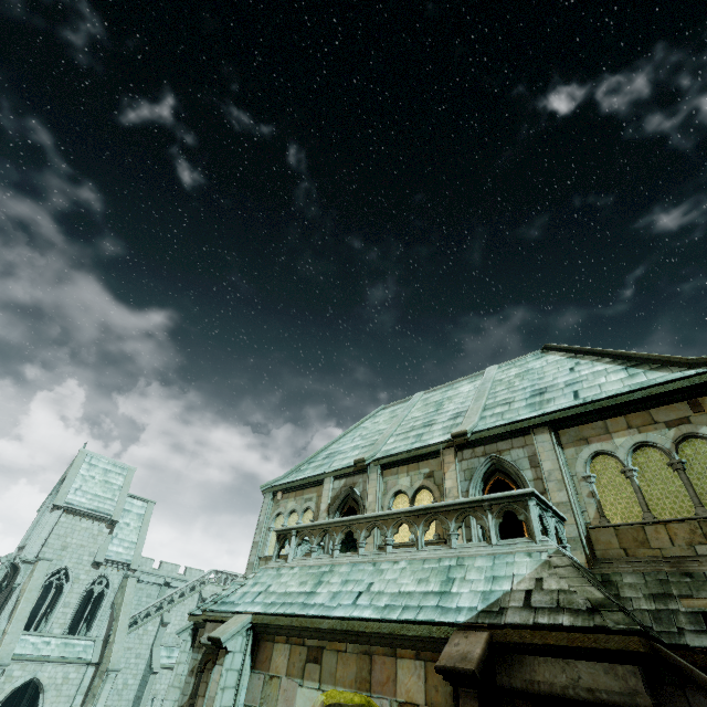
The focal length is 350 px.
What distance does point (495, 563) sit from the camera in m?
7.41

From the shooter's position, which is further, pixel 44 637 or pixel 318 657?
pixel 44 637

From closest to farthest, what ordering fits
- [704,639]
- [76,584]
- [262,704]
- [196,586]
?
[704,639] < [262,704] < [76,584] < [196,586]

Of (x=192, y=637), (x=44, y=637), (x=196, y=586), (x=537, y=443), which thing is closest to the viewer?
(x=537, y=443)

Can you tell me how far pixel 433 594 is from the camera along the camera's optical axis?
7.42 m

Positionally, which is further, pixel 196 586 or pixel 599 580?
pixel 196 586

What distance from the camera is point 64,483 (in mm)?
31500

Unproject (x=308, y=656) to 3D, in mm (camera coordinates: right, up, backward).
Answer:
(-1068, -7238, -8438)

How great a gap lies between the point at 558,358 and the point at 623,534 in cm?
812

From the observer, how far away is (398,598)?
25.6 ft

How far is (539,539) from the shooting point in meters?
7.41

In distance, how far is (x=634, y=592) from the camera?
7.32 meters

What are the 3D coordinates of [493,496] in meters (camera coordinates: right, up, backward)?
(3.32, -3.40, -8.39)

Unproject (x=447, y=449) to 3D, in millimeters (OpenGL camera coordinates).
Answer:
(3371, -3411, -12617)

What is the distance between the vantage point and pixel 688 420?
8.72 metres

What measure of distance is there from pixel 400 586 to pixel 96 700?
3149cm

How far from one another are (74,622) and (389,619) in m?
42.9

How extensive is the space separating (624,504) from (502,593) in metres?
17.0

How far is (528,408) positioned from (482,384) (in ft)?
13.7

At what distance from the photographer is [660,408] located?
9.24 metres

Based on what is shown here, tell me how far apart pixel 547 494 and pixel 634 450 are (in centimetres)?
245

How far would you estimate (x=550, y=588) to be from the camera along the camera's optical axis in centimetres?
628

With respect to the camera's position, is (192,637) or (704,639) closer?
(704,639)
